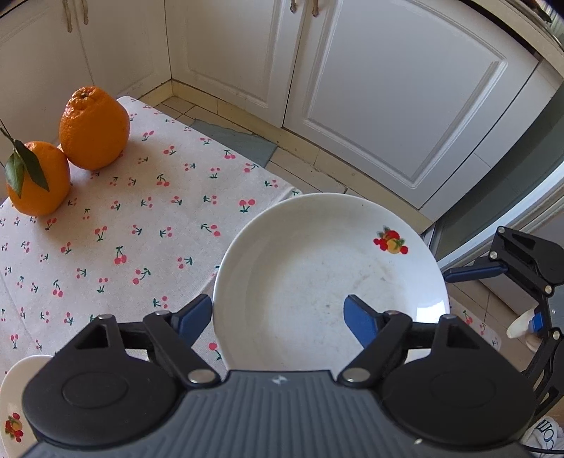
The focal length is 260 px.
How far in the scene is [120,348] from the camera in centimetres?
6.7

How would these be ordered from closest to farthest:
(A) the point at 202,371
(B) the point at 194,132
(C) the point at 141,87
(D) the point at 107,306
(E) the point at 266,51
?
(A) the point at 202,371
(D) the point at 107,306
(B) the point at 194,132
(E) the point at 266,51
(C) the point at 141,87

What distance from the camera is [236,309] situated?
0.169m

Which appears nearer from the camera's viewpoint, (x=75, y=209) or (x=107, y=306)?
(x=107, y=306)

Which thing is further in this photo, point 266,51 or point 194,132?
point 266,51

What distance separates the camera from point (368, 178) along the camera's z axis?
0.887 metres

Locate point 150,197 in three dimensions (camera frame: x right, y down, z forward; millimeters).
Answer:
(-124, -38, 231)

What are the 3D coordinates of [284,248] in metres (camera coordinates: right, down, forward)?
(0.004, 0.009, 0.200)

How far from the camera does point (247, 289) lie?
180 mm

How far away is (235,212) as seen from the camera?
237 mm

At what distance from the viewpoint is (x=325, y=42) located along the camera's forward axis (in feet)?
1.901

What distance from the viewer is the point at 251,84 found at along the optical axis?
836 millimetres

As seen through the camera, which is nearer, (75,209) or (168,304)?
(168,304)

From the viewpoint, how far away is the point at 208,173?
25.1 cm

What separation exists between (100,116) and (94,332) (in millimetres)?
217

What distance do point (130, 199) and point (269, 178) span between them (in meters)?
0.142

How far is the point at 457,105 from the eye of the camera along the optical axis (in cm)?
50.0

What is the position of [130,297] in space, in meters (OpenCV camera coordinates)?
(-0.122, 0.050, 0.187)

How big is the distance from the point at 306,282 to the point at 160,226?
0.137 meters

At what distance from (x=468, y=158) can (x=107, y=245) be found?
32.66 inches

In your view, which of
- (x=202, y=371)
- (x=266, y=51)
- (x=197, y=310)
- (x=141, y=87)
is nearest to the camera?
(x=202, y=371)

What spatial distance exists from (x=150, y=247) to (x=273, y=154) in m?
0.866

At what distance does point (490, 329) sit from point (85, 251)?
1.413ft
